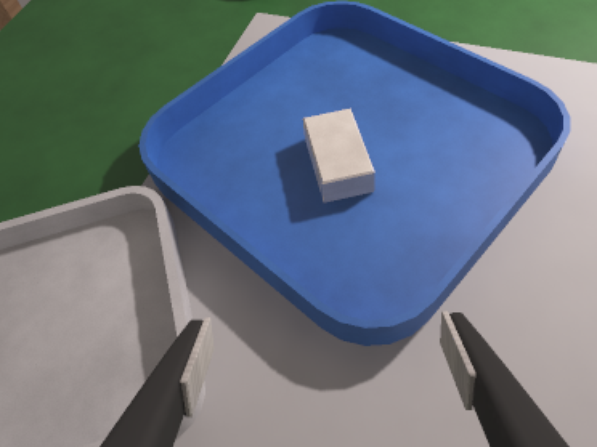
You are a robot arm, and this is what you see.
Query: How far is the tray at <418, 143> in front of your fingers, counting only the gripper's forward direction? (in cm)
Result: Approximately 29.0 cm.
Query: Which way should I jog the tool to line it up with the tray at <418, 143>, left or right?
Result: Right for the tray at <418, 143>.
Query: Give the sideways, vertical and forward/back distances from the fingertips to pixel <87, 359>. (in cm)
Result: The fingertips need to go 15.8 cm left, 12.2 cm down and 15.0 cm forward.
